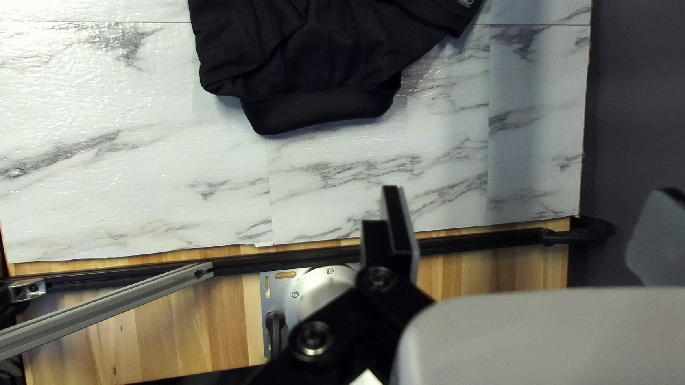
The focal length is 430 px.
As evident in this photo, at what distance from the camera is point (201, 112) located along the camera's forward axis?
1.694 ft

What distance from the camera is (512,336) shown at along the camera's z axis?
6.9cm

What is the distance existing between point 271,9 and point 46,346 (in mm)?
490

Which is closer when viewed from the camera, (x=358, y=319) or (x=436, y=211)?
(x=358, y=319)

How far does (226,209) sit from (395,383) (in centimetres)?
49.4

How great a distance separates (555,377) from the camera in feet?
0.205

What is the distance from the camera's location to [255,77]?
1.661 ft

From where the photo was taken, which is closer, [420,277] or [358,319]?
[358,319]

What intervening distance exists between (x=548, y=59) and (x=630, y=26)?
0.361ft

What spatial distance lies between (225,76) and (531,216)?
1.530 ft

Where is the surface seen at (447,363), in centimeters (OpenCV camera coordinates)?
(1.6, 2.6, 6.6)

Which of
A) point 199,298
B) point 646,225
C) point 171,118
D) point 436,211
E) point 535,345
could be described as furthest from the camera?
point 436,211

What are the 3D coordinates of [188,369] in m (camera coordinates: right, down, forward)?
(-0.202, 0.233, 0.564)

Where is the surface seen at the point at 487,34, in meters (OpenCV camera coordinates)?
(0.194, -0.212, 0.575)

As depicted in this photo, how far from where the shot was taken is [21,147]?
48.2 cm

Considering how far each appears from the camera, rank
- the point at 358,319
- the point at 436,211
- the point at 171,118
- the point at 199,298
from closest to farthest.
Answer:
1. the point at 358,319
2. the point at 171,118
3. the point at 199,298
4. the point at 436,211

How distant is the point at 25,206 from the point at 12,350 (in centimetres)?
19.4

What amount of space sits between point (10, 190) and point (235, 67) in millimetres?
288

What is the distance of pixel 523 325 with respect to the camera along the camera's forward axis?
0.233 ft

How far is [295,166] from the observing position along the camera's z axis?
0.549 meters

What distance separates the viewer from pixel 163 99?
50.5 centimetres

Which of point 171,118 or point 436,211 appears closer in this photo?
point 171,118

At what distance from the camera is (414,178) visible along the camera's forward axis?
58.5 centimetres
